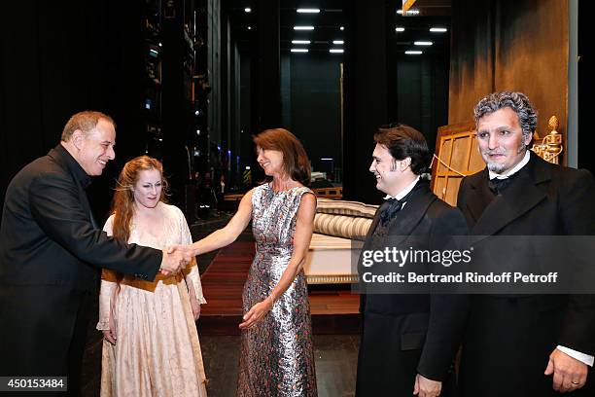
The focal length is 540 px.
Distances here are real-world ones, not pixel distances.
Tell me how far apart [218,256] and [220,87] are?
1438cm

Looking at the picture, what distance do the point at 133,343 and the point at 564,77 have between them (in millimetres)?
3726

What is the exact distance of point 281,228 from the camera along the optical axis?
264 cm

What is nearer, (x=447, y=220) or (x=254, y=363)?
(x=447, y=220)

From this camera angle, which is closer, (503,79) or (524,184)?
(524,184)

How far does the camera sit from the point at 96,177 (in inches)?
271

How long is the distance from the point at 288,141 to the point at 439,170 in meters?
4.54

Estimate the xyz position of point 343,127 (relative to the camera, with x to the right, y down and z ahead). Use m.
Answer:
(0.82, -1.25, 9.59)

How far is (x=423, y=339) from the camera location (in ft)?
6.01

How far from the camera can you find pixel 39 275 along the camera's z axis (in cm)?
222

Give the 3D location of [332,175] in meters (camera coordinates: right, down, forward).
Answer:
(1.53, -0.99, 23.30)

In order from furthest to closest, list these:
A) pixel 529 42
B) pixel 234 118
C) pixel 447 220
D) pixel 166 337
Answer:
1. pixel 234 118
2. pixel 529 42
3. pixel 166 337
4. pixel 447 220

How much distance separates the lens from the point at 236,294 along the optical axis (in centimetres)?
592

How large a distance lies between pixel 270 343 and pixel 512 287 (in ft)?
4.29

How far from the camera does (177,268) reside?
8.57 ft

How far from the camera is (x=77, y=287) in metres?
2.32

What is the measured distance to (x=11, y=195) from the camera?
7.37ft

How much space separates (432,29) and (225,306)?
2115cm

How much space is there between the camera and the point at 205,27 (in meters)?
16.5

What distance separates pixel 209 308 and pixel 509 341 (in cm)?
370

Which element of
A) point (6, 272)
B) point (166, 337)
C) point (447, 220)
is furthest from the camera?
point (166, 337)

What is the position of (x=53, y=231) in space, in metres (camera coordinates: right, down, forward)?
(-1.00, 0.13, 2.22)

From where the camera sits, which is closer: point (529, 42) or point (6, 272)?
point (6, 272)
